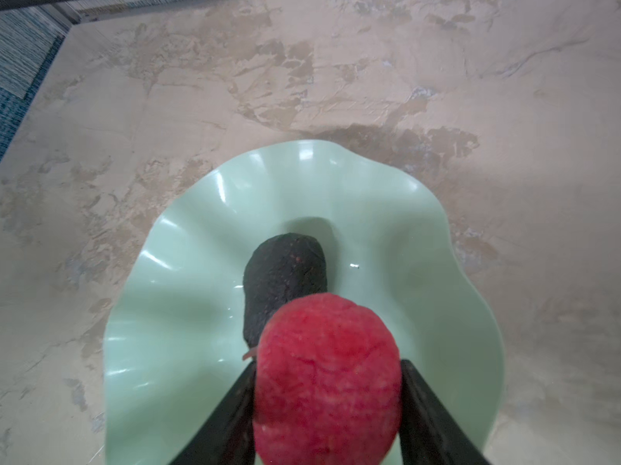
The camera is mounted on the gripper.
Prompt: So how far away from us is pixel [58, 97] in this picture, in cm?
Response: 42.9 cm

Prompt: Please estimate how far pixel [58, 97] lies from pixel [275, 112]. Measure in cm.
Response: 38.8 cm

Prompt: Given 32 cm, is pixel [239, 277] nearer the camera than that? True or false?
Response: true

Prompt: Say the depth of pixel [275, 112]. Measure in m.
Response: 0.273 m

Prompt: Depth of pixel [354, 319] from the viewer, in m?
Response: 0.083 m

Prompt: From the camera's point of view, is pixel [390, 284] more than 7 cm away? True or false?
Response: true

